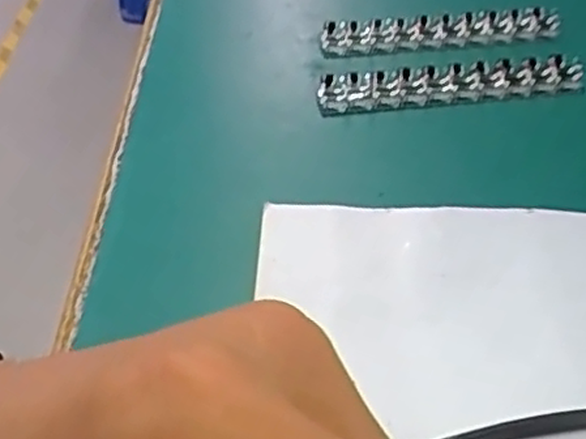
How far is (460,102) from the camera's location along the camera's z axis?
32.9 centimetres

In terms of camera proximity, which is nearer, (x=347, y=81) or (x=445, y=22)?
(x=347, y=81)

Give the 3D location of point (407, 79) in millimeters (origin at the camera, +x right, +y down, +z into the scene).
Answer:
(48, -58, 332)

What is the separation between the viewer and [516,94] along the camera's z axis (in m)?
0.34

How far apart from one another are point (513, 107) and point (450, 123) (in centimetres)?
2.6

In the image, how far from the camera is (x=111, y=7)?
2073 mm

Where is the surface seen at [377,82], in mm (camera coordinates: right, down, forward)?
(35, -57, 333)

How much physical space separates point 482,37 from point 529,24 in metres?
0.02

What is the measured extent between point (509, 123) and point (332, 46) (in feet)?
0.29

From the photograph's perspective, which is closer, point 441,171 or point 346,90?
point 346,90

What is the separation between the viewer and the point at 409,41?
37.2 centimetres

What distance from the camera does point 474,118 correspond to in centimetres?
33.9

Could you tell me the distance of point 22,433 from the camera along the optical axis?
114 mm

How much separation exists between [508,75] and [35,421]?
27.9cm

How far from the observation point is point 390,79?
1.087ft

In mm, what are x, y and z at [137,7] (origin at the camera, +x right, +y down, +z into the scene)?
(-382, -520, 1928)

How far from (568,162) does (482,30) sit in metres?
0.07

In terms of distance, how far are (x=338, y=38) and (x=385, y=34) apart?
0.071ft

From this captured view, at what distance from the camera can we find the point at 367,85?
333 mm

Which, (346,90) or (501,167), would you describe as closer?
(346,90)

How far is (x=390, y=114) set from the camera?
328 millimetres
